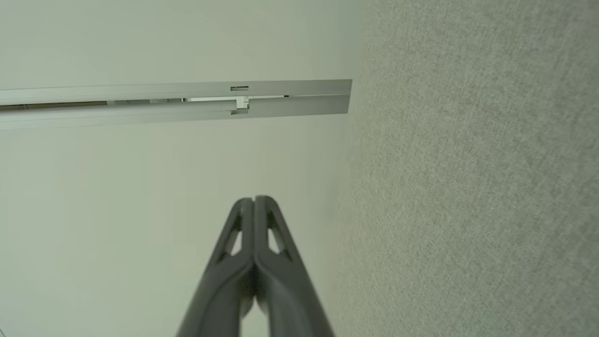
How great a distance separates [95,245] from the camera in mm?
821

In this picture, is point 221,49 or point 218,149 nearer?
point 221,49

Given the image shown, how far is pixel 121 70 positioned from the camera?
0.65m

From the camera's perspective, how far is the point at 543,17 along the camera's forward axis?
16.9 cm

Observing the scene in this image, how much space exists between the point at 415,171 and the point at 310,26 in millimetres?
488

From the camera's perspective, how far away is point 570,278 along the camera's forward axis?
0.16 m

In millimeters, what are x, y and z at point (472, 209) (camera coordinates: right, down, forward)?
(94, 23, 213)

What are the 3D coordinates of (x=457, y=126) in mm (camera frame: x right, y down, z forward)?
(90, -24, 224)

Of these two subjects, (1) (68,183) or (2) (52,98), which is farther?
(1) (68,183)

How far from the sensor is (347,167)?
43.0cm

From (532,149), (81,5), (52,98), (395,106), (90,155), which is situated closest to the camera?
(532,149)

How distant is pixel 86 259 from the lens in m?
0.83

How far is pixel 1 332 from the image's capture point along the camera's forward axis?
898 mm

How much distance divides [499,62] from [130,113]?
2.172 ft

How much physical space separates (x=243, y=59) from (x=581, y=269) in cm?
62.3

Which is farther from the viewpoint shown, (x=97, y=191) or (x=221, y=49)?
(x=97, y=191)

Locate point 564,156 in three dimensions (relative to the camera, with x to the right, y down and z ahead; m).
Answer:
(0.106, -0.005, 0.161)

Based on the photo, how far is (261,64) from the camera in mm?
696

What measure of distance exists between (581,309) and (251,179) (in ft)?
2.33

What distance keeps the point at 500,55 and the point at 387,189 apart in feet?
0.47

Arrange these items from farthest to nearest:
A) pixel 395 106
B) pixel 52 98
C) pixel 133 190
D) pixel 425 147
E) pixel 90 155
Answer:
pixel 133 190, pixel 90 155, pixel 52 98, pixel 395 106, pixel 425 147

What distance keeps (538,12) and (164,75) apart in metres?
0.63

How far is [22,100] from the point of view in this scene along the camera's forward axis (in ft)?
2.04
